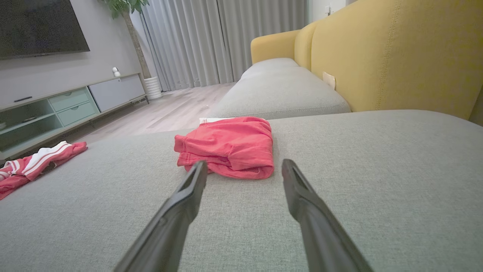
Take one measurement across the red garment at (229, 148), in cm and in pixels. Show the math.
Physical size: about 15.2 cm
Edge pixels: (174, 148), (272, 148)
Size in pixels = 272 - 174 = 98 px
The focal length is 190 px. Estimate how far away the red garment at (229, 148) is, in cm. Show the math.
Depth = focal length * physical size / size in pixels = 190 * 15.2 / 98 = 29.5 cm
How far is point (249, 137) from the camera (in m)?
0.31
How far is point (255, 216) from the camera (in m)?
0.22
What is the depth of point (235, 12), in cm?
323.6
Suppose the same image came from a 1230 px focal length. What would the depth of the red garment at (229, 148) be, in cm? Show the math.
Depth = focal length * physical size / size in pixels = 1230 * 15.2 / 98 = 190.8 cm
